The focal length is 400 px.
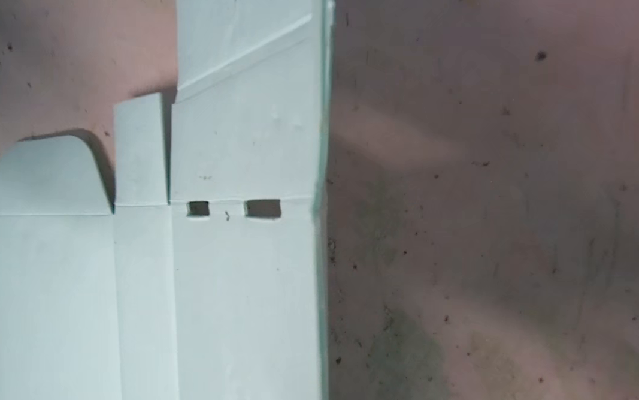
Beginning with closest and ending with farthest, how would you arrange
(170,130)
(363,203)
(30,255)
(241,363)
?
(241,363) → (363,203) → (170,130) → (30,255)

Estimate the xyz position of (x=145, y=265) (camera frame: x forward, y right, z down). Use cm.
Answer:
(19.1, -8.3, 3.1)

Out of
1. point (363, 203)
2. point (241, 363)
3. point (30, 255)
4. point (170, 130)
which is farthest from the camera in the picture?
point (30, 255)

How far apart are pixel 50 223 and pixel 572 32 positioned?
0.25m

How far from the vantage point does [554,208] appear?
145 mm

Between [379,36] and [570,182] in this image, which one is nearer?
[570,182]

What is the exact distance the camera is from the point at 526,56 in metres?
0.15

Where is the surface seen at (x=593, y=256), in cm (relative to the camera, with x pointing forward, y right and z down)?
(14.0, 9.5, 1.9)

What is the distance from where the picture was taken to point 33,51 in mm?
231

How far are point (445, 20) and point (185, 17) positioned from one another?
107 mm

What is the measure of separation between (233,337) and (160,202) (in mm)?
76

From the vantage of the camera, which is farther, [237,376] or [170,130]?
[170,130]

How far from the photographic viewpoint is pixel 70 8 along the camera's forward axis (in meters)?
0.22

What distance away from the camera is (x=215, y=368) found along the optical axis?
0.15 meters

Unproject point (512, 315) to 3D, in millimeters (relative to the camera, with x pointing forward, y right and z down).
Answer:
(147, 71, 41)

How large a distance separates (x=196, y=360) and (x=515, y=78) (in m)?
0.16

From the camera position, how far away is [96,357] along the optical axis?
203 mm

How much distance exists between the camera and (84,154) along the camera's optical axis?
21.4cm

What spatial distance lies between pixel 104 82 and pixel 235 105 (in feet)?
0.34

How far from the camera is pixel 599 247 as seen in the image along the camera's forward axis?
140 millimetres

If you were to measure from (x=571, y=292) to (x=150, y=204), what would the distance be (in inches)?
7.06

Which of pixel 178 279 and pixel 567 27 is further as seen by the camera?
pixel 178 279

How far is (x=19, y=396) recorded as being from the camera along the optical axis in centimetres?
22.2
